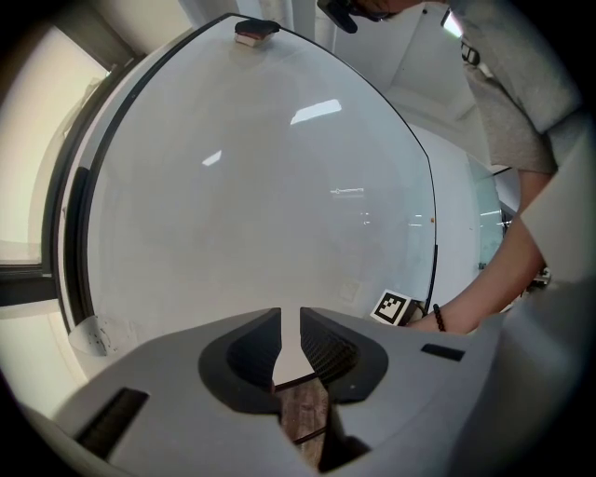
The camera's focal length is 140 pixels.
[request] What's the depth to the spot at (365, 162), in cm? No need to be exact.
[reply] I'd say 28 cm.
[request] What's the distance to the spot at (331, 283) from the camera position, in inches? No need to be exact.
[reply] It's roughly 9 in from the lens.
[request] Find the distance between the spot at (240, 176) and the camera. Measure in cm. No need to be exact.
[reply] Roughly 16 cm from the viewpoint.
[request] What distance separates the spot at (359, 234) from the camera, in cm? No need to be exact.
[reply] 27 cm, roughly.
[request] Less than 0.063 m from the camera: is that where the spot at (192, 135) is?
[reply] No.
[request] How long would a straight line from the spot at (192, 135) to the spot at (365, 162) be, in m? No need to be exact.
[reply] Straight line: 0.32 m.
